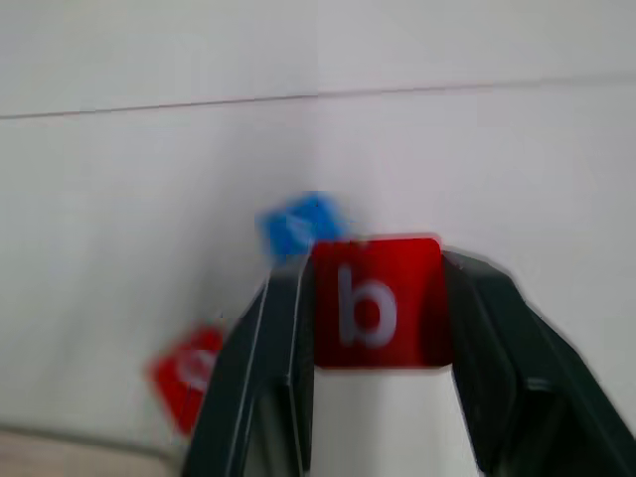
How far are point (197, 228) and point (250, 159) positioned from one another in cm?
4.3

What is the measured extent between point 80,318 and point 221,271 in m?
0.062

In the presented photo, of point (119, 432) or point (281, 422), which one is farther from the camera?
point (119, 432)

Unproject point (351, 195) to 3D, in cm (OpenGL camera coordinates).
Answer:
(1.7, 1.9, -17.1)

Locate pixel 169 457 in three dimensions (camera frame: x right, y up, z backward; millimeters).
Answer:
(-49, -75, -133)

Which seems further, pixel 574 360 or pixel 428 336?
pixel 428 336

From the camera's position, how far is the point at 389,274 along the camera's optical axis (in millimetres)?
95

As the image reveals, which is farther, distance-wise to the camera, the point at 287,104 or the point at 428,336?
the point at 287,104

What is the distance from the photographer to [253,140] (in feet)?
0.640

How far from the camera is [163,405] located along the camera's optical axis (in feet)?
0.460

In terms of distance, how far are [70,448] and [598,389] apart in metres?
0.162

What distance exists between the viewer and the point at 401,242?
0.317 ft

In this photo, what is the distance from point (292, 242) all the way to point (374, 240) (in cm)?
5.9

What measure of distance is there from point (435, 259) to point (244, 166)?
11.9cm

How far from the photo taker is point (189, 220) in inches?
7.02

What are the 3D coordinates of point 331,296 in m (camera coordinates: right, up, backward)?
(0.004, -0.014, -0.096)

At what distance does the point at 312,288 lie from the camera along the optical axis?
0.305ft

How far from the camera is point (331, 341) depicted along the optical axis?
0.302 feet

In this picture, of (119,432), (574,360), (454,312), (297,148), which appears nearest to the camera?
(574,360)

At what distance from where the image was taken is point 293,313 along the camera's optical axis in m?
0.070

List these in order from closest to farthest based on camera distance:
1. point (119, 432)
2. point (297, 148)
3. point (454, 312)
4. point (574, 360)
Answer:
point (574, 360)
point (454, 312)
point (119, 432)
point (297, 148)

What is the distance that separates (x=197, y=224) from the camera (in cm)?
17.7

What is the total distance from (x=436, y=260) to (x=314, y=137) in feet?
0.377
